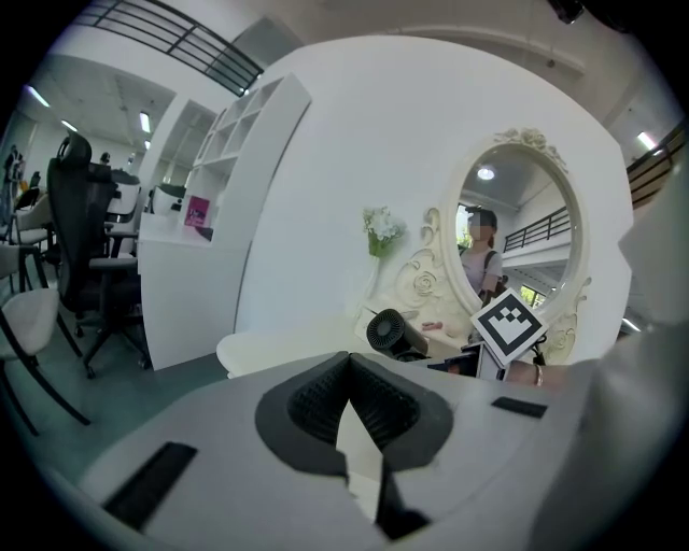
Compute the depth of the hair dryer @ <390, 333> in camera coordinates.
That's 0.240 metres.
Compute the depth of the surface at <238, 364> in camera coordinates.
The depth is 0.196 metres.
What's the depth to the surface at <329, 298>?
Close to 0.649 metres.
